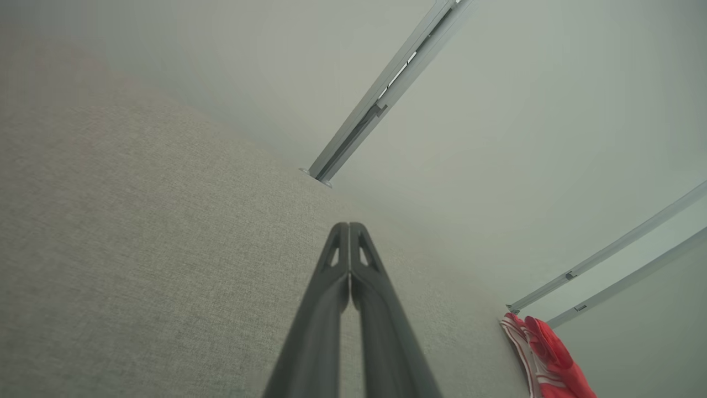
Looking through the camera, pixel (198,221) is about twenty-four centimetres away.
The range from the camera to pixel (443,191) is eighty-five centimetres.
The segment joining pixel (542,284) and pixel (148,284) has a length of one hundred thirty-six centimetres.
